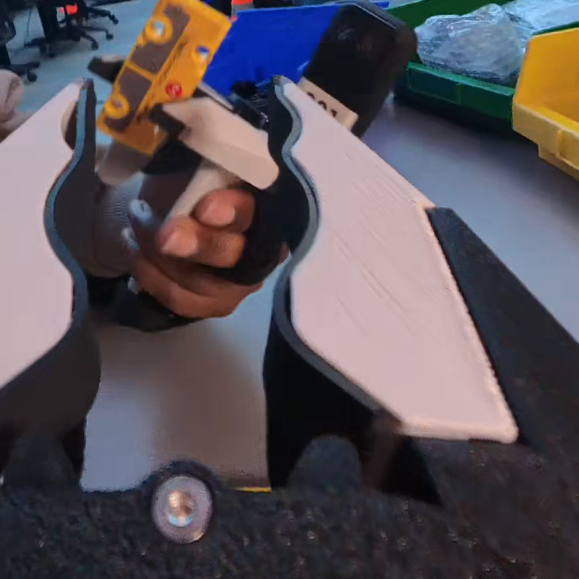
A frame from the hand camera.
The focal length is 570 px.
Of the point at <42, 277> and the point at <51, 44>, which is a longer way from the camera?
The point at <51, 44>.
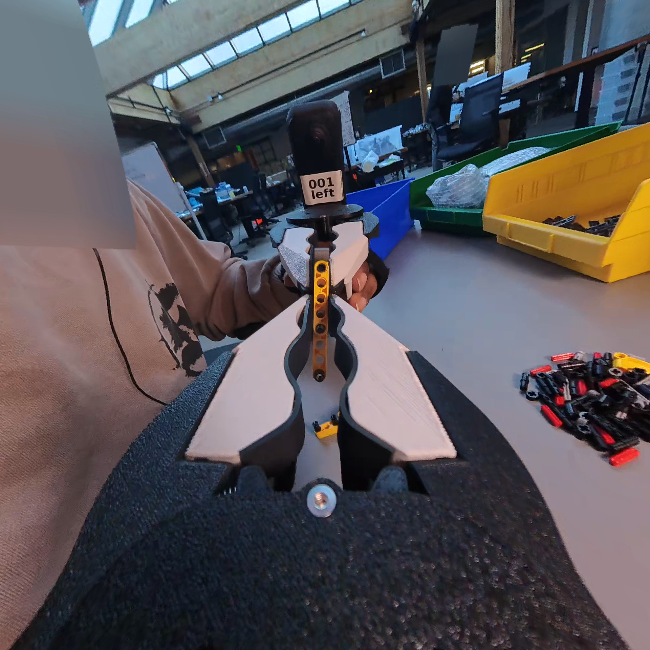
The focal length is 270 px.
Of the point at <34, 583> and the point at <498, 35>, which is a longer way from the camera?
The point at <498, 35>.
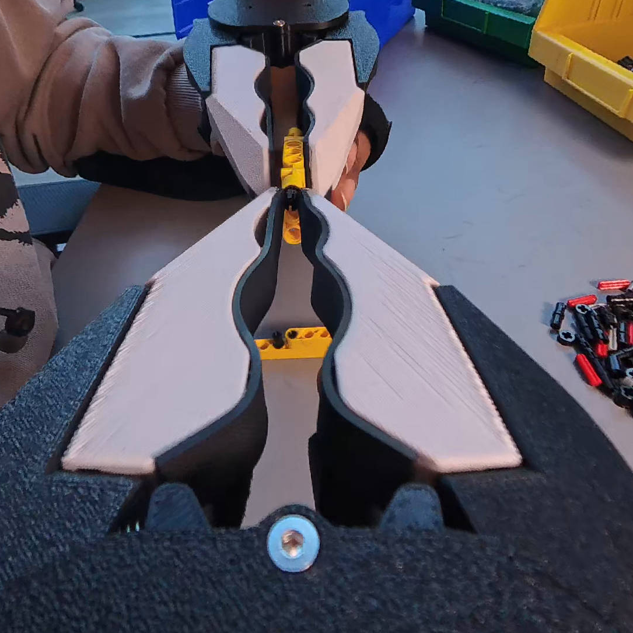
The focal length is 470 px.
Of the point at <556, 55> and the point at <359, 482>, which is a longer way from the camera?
The point at <556, 55>.
